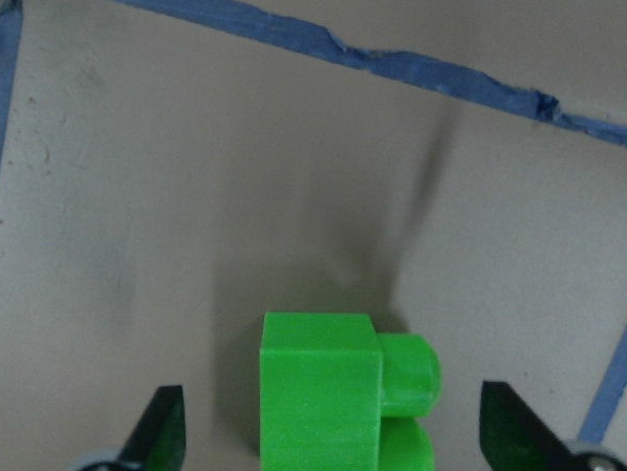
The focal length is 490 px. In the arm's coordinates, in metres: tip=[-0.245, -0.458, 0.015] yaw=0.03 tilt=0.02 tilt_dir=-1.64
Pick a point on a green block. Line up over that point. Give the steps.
Green block: pixel (334, 376)
Where the gripper would land: (329, 394)
Offset right in the image ~ 0.001 m
Offset up in the image ~ 0.012 m
Image right, in the arm's axes = (cos(yaw), sin(yaw)) = (cos(0.03), sin(0.03)) = (1.000, 0.030)
Image up, in the arm's axes = (-sin(yaw), cos(yaw)) = (-0.030, 1.000)
Move = offset right * image right + offset up * image up = 0.001 * (1.000, 0.030) + 0.012 * (-0.030, 1.000) = (0.001, 0.012) m
Goal = tip + move = (-0.245, -0.458) + (0.001, 0.012) = (-0.244, -0.446) m
Distance to move = sqrt(0.001**2 + 0.012**2) = 0.012 m
Lined up before the move (within 0.02 m)? 0.012 < 0.02, so yes
